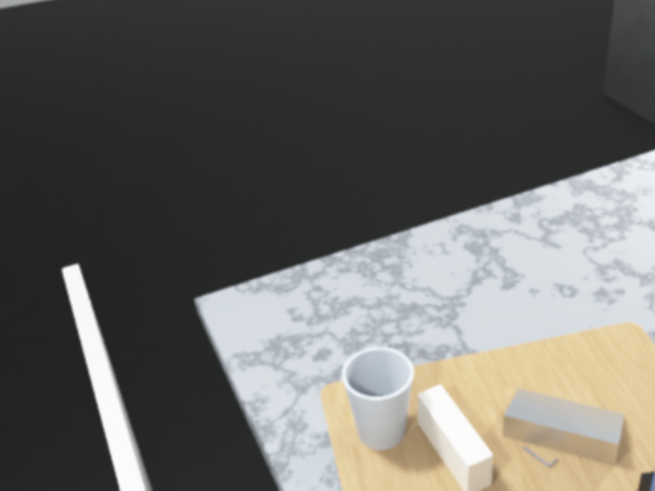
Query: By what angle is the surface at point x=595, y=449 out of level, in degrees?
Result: Approximately 90°.
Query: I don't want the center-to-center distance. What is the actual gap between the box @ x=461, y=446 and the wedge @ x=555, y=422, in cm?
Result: Approximately 4.9 cm.
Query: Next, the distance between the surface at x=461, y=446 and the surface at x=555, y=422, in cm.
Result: Approximately 12.6 cm.
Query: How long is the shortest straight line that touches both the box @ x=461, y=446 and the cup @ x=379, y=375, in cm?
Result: Approximately 1.1 cm.
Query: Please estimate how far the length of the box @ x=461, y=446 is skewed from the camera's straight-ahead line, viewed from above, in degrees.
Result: Approximately 19°.
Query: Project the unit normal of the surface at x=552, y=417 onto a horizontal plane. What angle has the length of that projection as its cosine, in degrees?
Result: Approximately 66°.
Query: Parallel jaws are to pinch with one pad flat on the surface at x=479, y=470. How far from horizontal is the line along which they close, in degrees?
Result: Approximately 1°.
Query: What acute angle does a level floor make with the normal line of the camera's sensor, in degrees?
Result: Approximately 36°.
